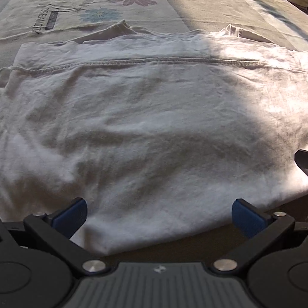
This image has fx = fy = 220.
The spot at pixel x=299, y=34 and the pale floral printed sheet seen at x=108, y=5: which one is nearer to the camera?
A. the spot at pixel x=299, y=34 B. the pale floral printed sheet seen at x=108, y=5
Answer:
B
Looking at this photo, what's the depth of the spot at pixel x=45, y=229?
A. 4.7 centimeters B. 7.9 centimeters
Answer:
B
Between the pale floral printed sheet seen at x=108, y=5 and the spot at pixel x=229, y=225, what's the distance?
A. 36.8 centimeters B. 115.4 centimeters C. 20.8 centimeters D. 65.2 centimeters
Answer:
A
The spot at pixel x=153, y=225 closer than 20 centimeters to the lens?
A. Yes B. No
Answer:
A
